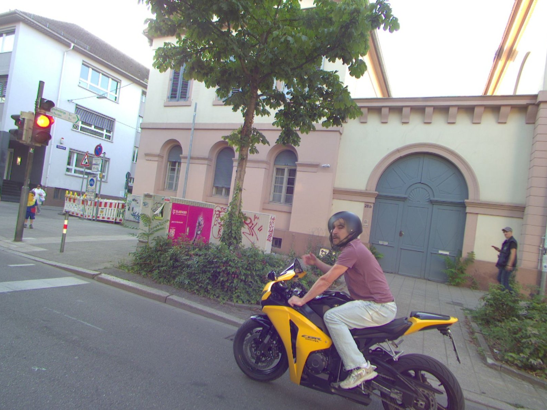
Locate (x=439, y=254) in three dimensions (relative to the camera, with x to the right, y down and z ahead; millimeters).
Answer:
(5170, 1468, 10503)

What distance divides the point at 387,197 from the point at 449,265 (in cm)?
274

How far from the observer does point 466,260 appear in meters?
9.98

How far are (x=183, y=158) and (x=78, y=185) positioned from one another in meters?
14.5

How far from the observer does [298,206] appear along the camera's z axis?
39.3ft

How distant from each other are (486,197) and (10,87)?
82.6ft

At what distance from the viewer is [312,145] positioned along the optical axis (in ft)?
39.2

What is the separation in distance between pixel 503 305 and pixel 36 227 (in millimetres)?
12896

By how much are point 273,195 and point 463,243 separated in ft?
21.7

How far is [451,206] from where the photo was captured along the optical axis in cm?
1055

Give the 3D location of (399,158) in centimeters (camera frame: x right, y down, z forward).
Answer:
(418, -148, 1128)

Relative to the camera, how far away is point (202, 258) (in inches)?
234

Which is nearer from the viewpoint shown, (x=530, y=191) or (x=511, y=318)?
(x=511, y=318)

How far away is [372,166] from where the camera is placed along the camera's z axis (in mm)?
11442

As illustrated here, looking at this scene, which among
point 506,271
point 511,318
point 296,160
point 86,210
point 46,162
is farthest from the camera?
point 46,162

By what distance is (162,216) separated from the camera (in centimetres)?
751

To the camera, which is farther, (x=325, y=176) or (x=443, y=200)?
(x=325, y=176)

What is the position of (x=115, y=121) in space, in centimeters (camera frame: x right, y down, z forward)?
(-1249, -637, 2679)

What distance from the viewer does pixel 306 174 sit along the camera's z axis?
39.3 feet

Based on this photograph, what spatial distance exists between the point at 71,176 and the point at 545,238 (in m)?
26.4

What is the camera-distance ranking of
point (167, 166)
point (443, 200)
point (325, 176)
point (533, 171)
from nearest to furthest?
point (533, 171)
point (443, 200)
point (325, 176)
point (167, 166)

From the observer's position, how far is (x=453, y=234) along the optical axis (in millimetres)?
10435

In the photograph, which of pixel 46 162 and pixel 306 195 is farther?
pixel 46 162
